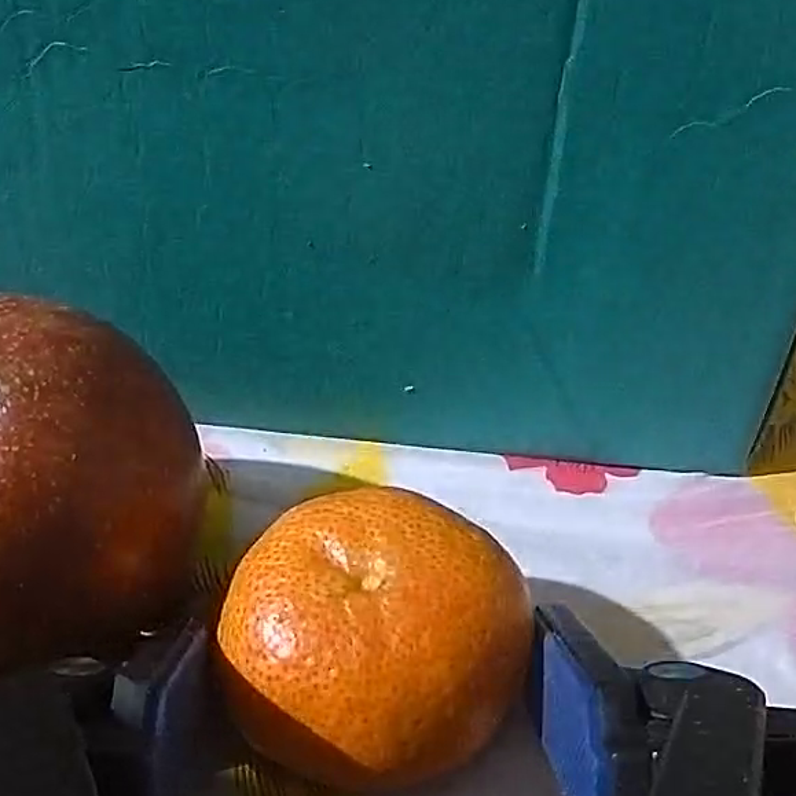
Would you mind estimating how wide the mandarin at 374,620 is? The width across the mandarin at 374,620 works out to 1.5 in.
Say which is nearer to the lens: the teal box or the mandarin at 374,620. Of the teal box and the mandarin at 374,620, nearest the camera position is the mandarin.
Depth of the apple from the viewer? Looking through the camera, the apple is about 5.0 in away.
